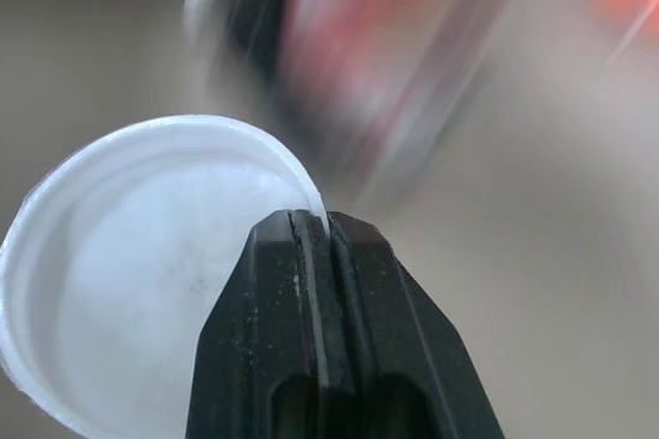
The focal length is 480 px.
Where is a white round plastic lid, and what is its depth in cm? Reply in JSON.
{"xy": [116, 258], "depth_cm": 10.0}
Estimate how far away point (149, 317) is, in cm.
9.9
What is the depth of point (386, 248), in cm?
7.5
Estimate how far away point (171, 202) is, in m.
0.103
